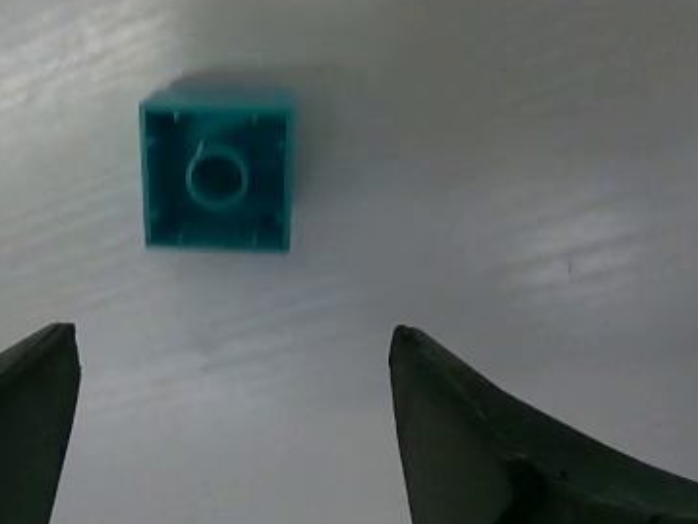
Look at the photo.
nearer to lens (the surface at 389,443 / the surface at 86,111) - The surface at 86,111.
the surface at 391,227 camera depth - 0.185 m.
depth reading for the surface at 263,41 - 0.167 m.
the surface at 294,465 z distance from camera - 0.211 m.
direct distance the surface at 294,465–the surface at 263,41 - 0.114 m.
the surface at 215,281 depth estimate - 0.189 m.
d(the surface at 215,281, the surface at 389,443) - 0.065 m.
